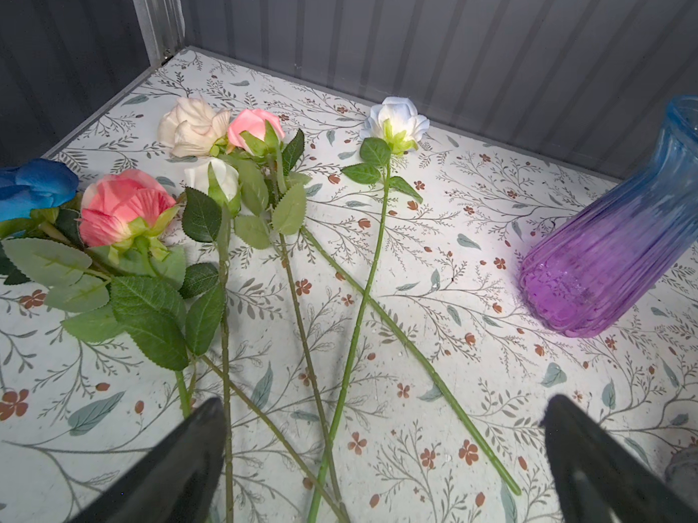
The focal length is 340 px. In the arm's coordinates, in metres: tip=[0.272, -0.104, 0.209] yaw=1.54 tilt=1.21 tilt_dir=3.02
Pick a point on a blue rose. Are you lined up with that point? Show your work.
Blue rose: at (13, 190)
Where the gripper would land, going straight down: (316, 496)
Offset right in the image ≈ -0.260 m
Offset up in the image ≈ 0.170 m
Image right, in the arm's axes = (cos(yaw), sin(yaw)) = (cos(1.54), sin(1.54)) = (0.031, 1.000)
Image up, in the arm's axes = (-sin(yaw), cos(yaw)) = (-1.000, 0.031)
Move = offset right · image right + offset up · image up = -0.260 · (0.031, 1.000) + 0.170 · (-1.000, 0.031) = (-0.178, -0.255) m
Target = tip + move = (0.272, -0.104) + (-0.178, -0.255) = (0.094, -0.359) m
Distance to move = √((-0.178)² + (-0.255)²) = 0.311 m
Lined up (within 0.02 m)? 0.311 ≥ 0.02, so no
